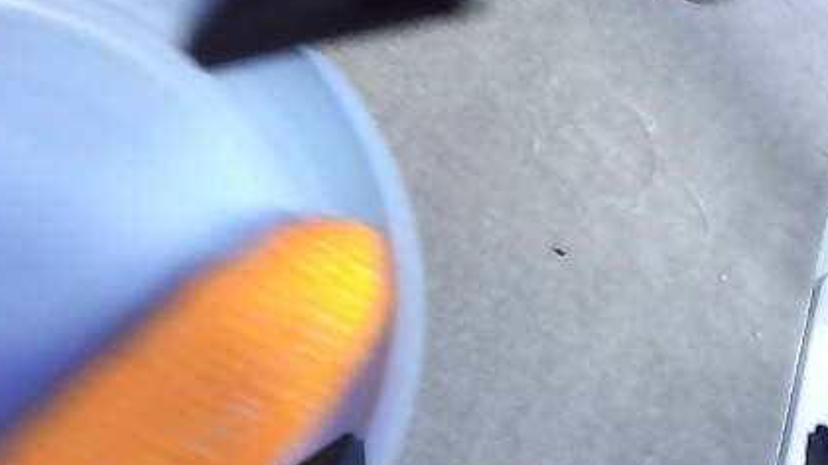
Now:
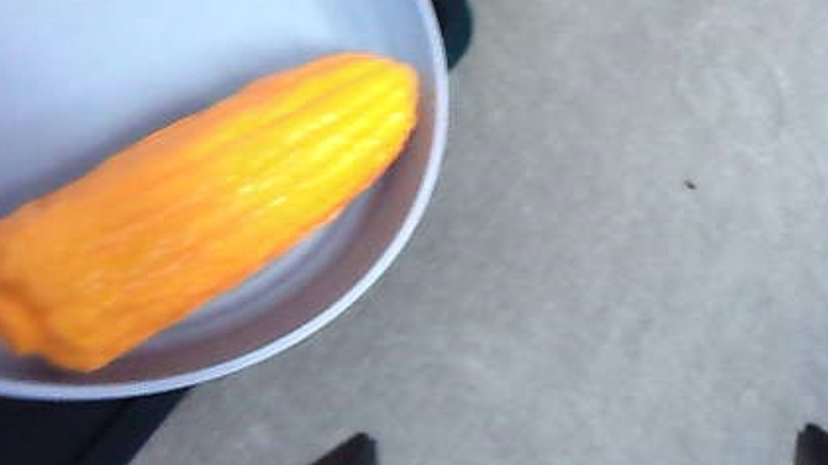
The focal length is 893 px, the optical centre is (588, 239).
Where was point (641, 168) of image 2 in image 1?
[502, 244]
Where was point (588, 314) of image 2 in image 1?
[456, 412]
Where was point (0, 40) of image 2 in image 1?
out of view
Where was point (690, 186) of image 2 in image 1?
[559, 252]
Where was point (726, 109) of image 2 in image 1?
[590, 164]
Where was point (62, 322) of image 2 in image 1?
out of view
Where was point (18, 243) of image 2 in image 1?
out of view
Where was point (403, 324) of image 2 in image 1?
out of view
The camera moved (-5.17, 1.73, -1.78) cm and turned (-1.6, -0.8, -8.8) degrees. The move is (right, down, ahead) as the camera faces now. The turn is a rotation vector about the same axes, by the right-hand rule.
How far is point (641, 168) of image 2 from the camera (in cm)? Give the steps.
Same point in image 1: (502, 244)
Lens distortion: small
Without the rotation = (502, 244) rotated by (1.6, 0.8, 8.8) degrees = (517, 207)
Parallax in x = 517 - 641 = -124 px
Pixels from centre = 517 - 588 = -71 px
Depth = (focal length * move right - pixels from centre * move ahead) / parallax = (893 * (-5.17) - (-71) * (-1.78)) / (-124) = (-4616.81 - 126.38) / (-124) = -4743.19 / (-124) = 38.3 cm
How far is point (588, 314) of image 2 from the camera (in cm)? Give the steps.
Same point in image 1: (456, 412)
Lens distortion: small
Without the rotation = (456, 412) rotated by (1.6, 0.8, 8.8) degrees = (446, 365)
Parallax in x = 446 - 588 = -142 px
Pixels from centre = 446 - 588 = -142 px
Depth = (focal length * move right - pixels from centre * move ahead) / parallax = (893 * (-5.17) - (-142) * (-1.78)) / (-142) = (-4616.81 - 252.76) / (-142) = -4869.57 / (-142) = 34.3 cm
